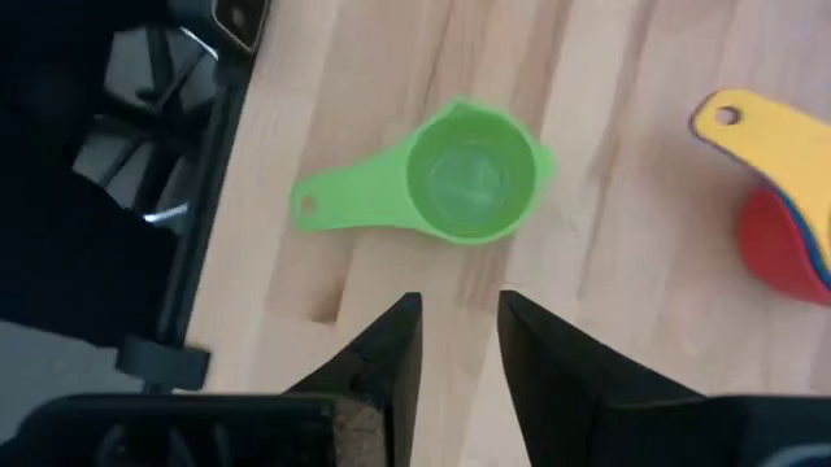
Estimate the distance from the camera to the green cup. Measure in cm. Answer in a sentence. Answer N/A if you can't see it. That's 25 centimeters.
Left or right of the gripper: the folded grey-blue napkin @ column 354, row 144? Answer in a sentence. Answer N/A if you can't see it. N/A
